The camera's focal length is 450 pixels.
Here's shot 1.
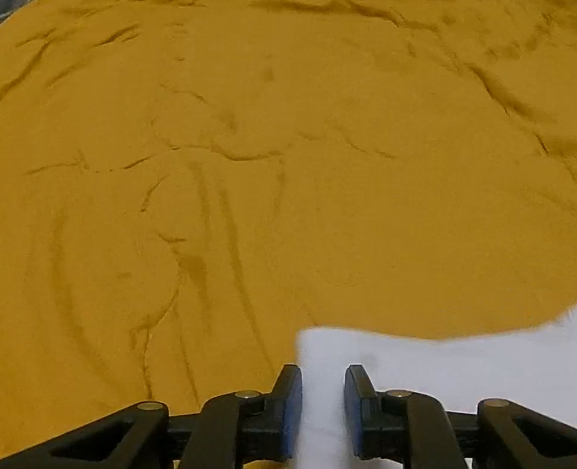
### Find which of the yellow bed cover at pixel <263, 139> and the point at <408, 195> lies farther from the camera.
the yellow bed cover at pixel <263, 139>

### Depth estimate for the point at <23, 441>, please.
15 centimetres

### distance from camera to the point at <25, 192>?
29 centimetres

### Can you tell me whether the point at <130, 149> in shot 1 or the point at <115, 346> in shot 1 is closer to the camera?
the point at <115, 346> in shot 1

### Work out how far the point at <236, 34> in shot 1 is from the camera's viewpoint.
57 centimetres

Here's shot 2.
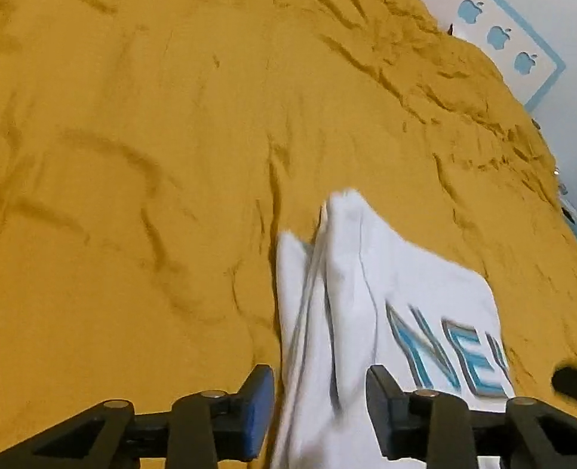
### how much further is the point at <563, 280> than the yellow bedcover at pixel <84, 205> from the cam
52 centimetres

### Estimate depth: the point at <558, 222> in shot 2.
119 centimetres

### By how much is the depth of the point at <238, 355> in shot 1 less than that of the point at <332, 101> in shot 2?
48 centimetres

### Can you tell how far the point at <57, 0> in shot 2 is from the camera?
41 centimetres

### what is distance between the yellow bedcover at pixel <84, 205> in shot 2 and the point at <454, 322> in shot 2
32 centimetres

